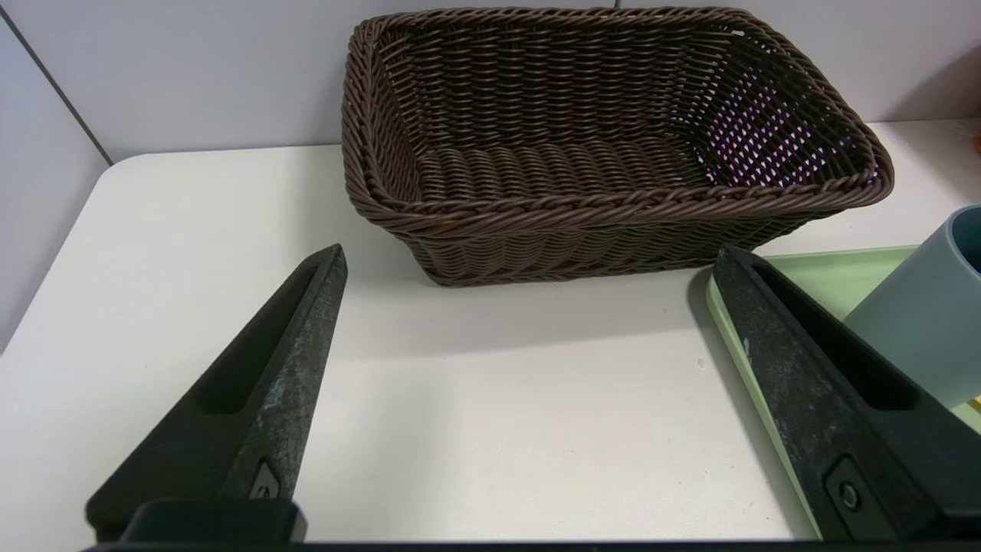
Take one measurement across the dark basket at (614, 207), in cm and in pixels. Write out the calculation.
Actual size ≈ 29.2 cm
Edges: (343, 155), (861, 121)
Size in the image = √((861 - 343)² + (155 - 121)²) = 519 px
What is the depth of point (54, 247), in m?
0.334
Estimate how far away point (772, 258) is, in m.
0.332
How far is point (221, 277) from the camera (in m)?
0.322
